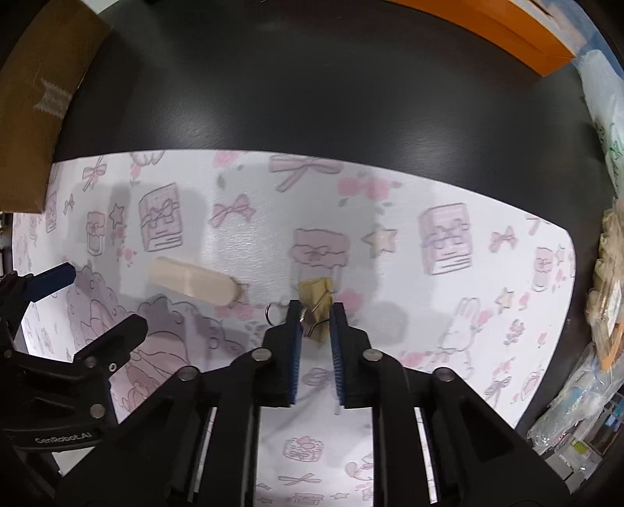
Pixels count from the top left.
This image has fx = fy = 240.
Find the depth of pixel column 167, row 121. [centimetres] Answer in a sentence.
Pixel column 167, row 121 sits 12.2 cm from the camera.
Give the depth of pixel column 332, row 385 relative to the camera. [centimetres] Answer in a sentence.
Pixel column 332, row 385 has a depth from the camera of 13.1 cm.
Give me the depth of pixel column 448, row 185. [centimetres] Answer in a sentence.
Seen from the camera, pixel column 448, row 185 lies at a depth of 11.1 cm.
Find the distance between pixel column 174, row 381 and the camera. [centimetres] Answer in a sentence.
The depth of pixel column 174, row 381 is 6.4 cm.
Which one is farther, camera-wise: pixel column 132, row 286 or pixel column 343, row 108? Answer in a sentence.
Given pixel column 132, row 286 and pixel column 343, row 108, the farther one from the lens is pixel column 132, row 286.
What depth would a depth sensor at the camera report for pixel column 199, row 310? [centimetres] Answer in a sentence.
The range from the camera to pixel column 199, row 310 is 13.6 cm.
